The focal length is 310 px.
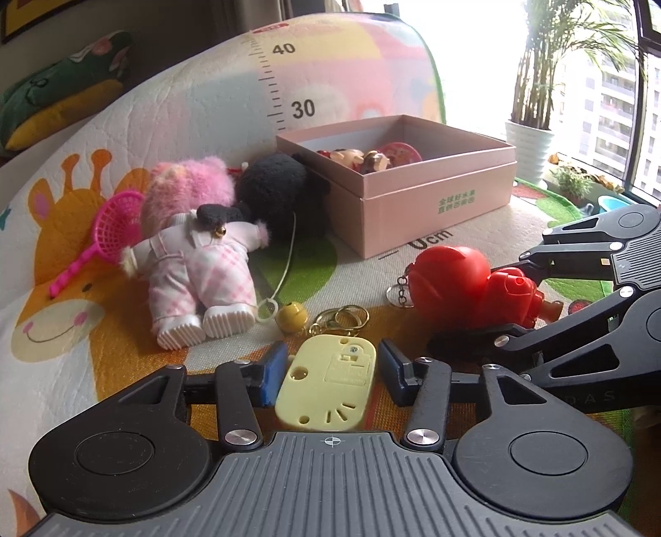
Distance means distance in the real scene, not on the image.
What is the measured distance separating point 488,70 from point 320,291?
2.46 meters

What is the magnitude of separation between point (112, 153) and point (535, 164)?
1.81m

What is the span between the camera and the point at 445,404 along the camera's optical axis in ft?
0.24

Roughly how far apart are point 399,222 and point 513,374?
0.544 feet

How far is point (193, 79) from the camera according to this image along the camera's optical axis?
0.30m

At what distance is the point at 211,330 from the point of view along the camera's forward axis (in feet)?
0.59

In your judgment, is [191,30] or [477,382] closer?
[477,382]

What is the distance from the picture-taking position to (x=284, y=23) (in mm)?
382

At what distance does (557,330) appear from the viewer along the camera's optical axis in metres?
0.10

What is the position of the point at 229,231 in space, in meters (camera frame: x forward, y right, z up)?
(0.209, -0.072, 0.030)

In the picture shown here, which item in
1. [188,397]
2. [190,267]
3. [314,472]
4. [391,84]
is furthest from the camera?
[391,84]

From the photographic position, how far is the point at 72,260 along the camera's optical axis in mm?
270

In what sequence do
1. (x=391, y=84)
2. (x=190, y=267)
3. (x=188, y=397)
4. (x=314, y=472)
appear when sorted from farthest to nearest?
(x=391, y=84) → (x=190, y=267) → (x=188, y=397) → (x=314, y=472)

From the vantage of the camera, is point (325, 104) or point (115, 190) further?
point (325, 104)

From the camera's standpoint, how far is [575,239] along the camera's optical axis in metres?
0.14

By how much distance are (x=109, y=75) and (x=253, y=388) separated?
98.7 cm

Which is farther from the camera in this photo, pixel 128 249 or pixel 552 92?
pixel 552 92

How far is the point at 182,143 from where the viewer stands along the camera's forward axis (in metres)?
0.30

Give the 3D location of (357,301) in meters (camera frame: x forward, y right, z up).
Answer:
(0.204, 0.017, -0.019)

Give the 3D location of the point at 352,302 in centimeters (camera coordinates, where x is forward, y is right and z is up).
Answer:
(20.4, 1.4, -1.9)

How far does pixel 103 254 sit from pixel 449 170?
0.35m

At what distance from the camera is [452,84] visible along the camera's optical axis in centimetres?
203.2

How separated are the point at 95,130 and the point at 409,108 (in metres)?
0.45
